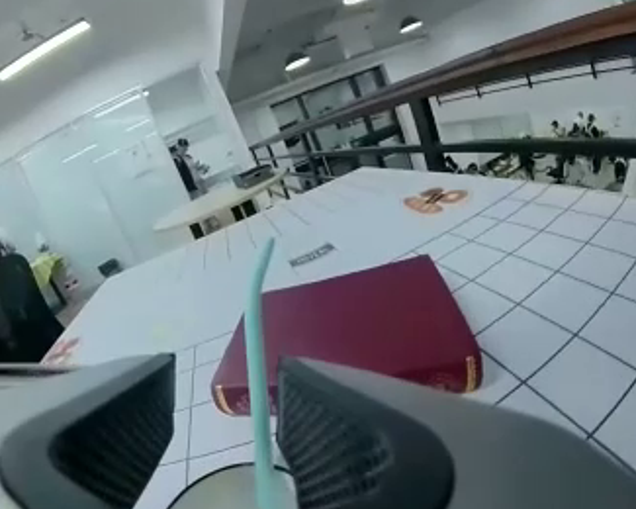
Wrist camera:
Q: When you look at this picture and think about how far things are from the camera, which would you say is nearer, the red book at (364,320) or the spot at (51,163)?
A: The red book at (364,320)
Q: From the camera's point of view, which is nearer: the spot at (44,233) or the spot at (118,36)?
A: The spot at (118,36)
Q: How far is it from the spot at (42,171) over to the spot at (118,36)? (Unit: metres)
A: Around 2.25 meters
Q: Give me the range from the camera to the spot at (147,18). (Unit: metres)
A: Around 2.66 meters
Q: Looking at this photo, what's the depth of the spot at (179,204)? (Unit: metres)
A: Around 3.71 meters
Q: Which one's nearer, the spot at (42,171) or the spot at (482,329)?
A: The spot at (482,329)
